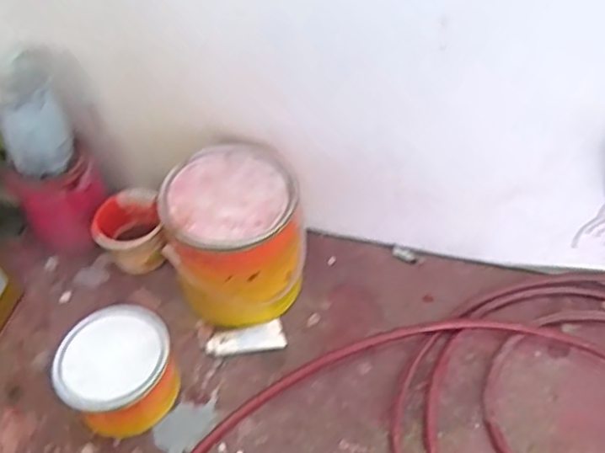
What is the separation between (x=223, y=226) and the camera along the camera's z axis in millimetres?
694

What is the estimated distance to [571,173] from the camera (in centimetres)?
70.1

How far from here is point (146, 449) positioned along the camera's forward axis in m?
0.705

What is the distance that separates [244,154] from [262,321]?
0.669 feet

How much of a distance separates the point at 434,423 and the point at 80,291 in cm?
48.2

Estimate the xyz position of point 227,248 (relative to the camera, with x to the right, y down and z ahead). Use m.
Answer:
(-0.081, 0.024, 0.686)

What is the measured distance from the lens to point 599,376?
0.742 metres

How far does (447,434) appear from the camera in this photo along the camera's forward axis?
70.3cm

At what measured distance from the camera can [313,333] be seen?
78.6 centimetres

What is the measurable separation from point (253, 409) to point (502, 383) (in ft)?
0.943

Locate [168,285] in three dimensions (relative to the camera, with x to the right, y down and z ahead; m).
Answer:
(-0.180, 0.079, 0.855)

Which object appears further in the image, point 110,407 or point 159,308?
point 159,308

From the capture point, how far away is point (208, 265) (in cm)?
70.9

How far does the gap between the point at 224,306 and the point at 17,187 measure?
0.308m

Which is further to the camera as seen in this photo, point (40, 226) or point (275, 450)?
point (40, 226)

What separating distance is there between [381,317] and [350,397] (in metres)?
0.115

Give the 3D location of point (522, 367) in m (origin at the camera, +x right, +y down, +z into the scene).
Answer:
(0.257, 0.166, 0.750)

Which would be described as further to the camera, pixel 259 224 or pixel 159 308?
pixel 159 308

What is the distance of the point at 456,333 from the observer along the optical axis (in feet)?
2.553

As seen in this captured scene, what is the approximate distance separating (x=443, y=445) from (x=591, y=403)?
0.592 feet

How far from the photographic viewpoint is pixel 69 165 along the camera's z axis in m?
0.809

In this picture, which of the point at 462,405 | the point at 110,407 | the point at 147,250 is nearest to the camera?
the point at 110,407

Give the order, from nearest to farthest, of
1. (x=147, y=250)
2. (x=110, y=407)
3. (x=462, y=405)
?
(x=110, y=407) < (x=462, y=405) < (x=147, y=250)
